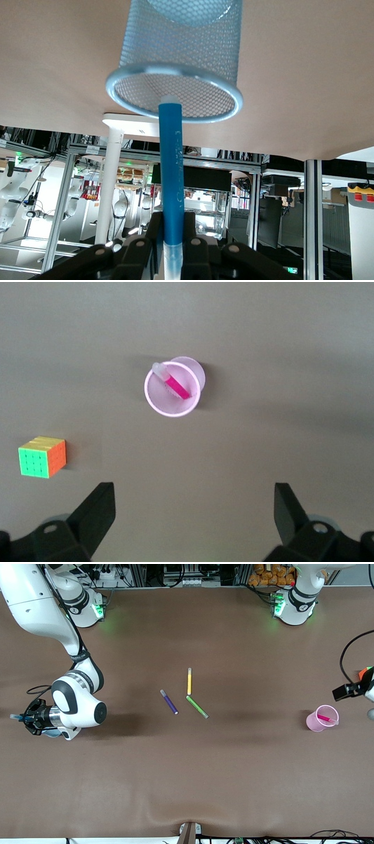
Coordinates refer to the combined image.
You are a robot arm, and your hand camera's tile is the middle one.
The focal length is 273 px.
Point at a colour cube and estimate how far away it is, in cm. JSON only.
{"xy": [43, 457], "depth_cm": 52.9}
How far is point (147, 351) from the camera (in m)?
0.518
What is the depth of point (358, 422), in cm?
51.7
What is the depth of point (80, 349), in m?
0.528
